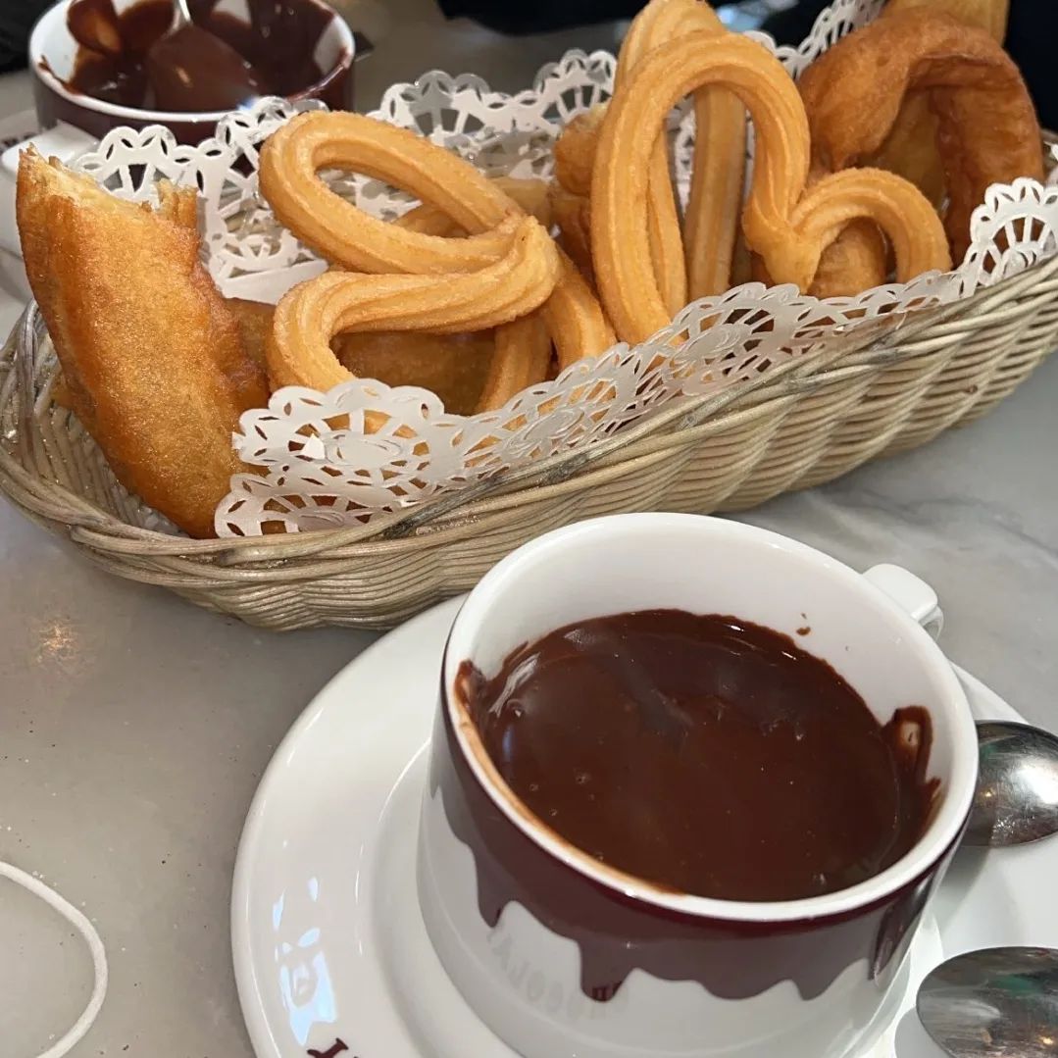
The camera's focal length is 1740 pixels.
the loop-shaped churro near x=766, y=191 measured width:
82 millimetres.
the white rim of small bowl near x=718, y=907 major axis length:
86 millimetres.
true length of the thick melted chocolate near x=705, y=754:
83 millimetres.
the thick melted chocolate near x=705, y=754 z-depth:
297 millimetres.
